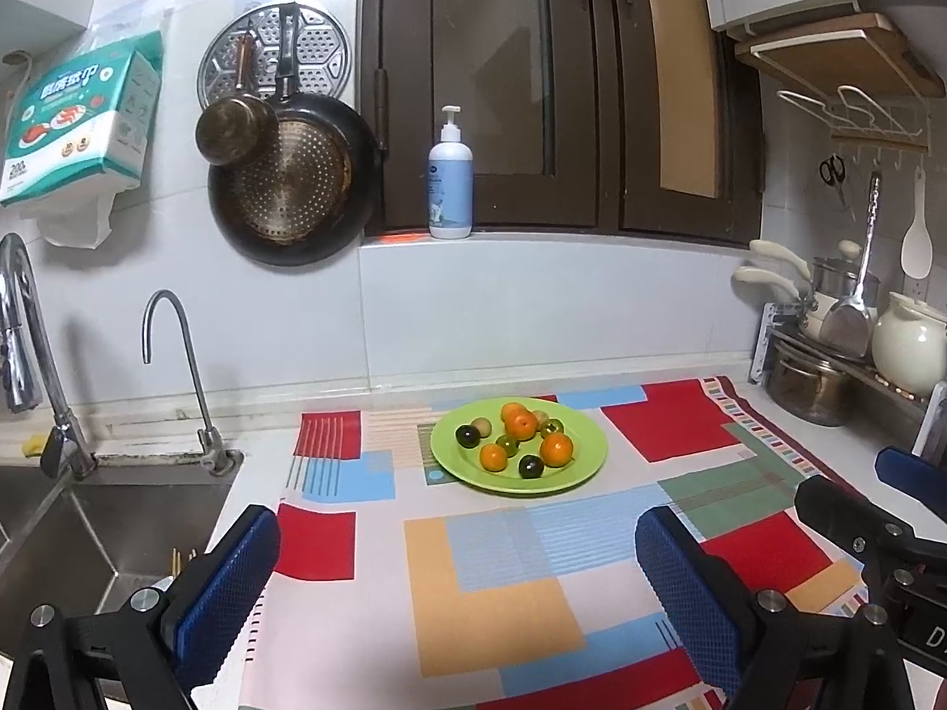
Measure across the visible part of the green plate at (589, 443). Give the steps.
True size ≈ 21.2 cm
Edges: (431, 446), (607, 446)
Apparent size = 607 − 431 = 176 px
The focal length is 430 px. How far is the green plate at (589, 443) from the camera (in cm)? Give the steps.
Distance = focal length × true size ÷ apparent size = 430 × 21.2 ÷ 176 = 51.8 cm
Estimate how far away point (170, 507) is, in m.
0.478
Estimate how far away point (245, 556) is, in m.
0.089
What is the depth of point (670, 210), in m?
0.620
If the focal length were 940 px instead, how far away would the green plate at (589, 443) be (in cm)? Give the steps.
Distance = focal length × true size ÷ apparent size = 940 × 21.2 ÷ 176 = 113.2 cm
